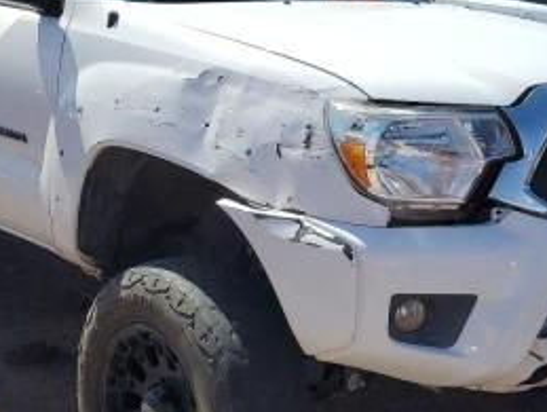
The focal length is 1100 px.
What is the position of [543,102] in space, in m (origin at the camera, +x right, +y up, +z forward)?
(0.70, 0.27, 2.88)

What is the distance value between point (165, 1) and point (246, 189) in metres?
0.93

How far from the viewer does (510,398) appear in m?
4.56

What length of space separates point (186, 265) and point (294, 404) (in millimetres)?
505

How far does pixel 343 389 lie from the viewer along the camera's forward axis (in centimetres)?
335

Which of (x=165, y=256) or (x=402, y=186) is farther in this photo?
(x=165, y=256)

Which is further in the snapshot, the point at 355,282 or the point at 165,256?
the point at 165,256

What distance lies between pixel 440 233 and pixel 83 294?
3222 millimetres

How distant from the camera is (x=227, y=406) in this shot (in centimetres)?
294

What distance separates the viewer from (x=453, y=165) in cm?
277

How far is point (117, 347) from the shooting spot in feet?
11.0

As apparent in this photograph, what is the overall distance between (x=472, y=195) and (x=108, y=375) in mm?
1307

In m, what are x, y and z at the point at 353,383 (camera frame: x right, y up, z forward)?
(0.24, -0.52, 3.29)

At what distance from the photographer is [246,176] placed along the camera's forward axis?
2.93m

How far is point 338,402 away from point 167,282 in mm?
1581

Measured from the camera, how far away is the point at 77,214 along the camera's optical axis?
3.55 metres

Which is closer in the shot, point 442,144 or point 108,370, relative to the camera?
point 442,144

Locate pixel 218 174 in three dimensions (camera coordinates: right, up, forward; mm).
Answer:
(-149, 86, 2990)

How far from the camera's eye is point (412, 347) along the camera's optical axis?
2.80 m

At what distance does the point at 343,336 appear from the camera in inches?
110

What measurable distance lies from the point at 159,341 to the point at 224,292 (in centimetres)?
28
